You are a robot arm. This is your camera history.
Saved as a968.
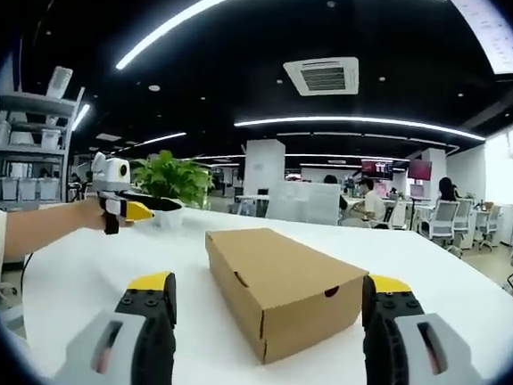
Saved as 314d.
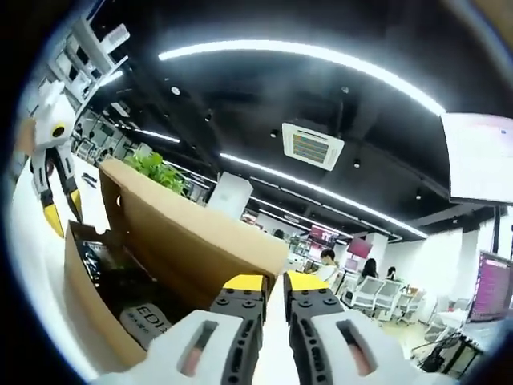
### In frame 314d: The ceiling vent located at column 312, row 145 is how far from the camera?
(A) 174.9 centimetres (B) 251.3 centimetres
B

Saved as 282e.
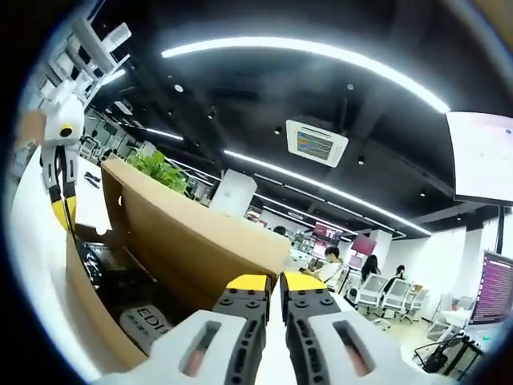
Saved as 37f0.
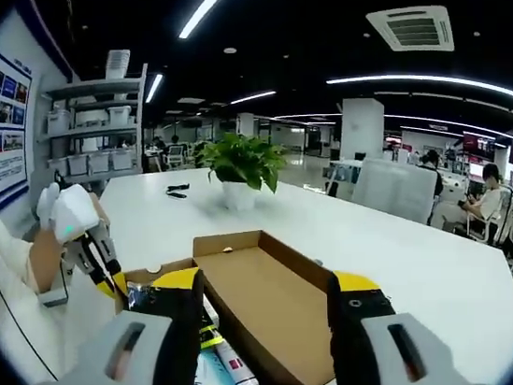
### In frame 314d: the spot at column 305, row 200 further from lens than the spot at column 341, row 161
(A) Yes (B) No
A

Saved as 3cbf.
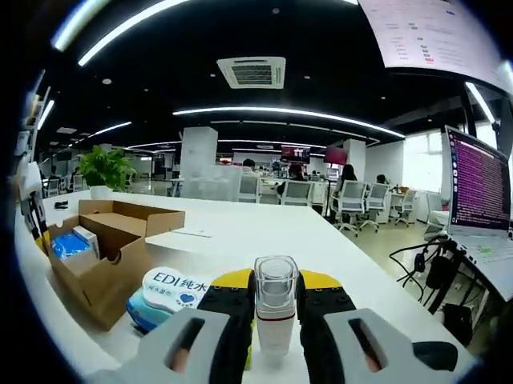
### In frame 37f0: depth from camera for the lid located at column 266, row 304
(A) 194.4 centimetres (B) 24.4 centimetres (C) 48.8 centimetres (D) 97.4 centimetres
B

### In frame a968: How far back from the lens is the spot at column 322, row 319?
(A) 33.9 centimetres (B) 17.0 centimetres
B

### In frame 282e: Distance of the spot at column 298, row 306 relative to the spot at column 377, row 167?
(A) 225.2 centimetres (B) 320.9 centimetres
B

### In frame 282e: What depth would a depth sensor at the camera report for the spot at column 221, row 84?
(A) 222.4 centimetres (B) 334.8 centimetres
A

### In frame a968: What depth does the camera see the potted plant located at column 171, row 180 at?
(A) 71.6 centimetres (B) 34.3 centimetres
A

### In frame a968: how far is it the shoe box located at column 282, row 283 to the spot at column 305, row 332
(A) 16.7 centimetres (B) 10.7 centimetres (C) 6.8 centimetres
C

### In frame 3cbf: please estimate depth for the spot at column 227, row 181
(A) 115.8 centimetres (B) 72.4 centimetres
A

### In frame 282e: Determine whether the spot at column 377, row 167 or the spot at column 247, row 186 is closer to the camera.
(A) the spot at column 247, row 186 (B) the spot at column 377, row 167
B

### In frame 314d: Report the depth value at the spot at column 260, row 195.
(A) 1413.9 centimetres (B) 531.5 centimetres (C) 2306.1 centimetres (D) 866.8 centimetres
B

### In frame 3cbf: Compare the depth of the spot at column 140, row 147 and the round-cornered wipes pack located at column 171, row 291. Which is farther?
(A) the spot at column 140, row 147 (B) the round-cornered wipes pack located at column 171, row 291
A

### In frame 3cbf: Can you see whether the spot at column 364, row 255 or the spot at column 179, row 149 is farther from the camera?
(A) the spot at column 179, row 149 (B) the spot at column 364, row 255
A

